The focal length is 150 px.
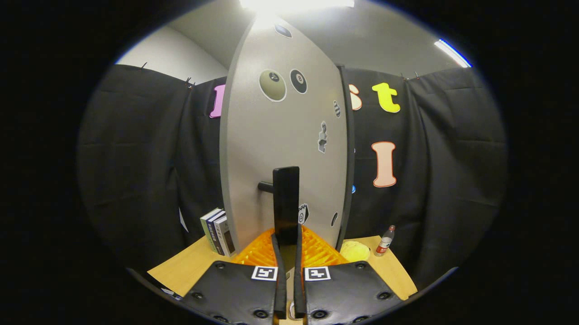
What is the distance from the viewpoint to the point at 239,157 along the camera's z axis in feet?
0.359

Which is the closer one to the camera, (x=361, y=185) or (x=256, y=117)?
(x=256, y=117)

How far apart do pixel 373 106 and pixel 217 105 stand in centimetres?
97.8

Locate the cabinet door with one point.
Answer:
(285, 135)

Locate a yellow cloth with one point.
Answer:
(355,250)

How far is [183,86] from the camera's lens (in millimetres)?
725

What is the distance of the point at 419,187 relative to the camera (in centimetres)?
66.1

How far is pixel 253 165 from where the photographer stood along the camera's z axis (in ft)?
0.395

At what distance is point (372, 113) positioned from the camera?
28.69 inches

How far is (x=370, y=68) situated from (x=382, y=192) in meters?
1.000

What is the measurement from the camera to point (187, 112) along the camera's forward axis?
31.43 inches

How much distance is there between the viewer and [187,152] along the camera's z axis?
0.820 metres

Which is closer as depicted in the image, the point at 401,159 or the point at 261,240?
the point at 261,240

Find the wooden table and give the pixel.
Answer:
[190,266]

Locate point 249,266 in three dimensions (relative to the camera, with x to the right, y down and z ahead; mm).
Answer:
(-25, 64, 64)

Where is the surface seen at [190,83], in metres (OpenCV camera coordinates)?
(-0.817, -0.783, 0.769)

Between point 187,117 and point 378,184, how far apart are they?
4.448ft

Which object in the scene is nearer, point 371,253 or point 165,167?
point 371,253

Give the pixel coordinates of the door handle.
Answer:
(286, 205)

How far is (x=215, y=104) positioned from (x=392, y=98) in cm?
115.9

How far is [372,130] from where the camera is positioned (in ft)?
2.430

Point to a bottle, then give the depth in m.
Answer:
[385, 241], 0.477 m
